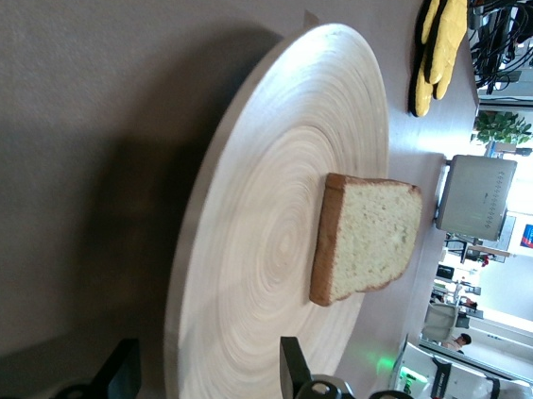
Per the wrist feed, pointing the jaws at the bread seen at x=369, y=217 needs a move up.
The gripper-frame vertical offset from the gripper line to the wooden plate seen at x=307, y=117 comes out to 12.0 centimeters up.
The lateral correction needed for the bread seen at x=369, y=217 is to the right.
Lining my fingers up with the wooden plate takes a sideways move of 5.9 centimeters to the right.
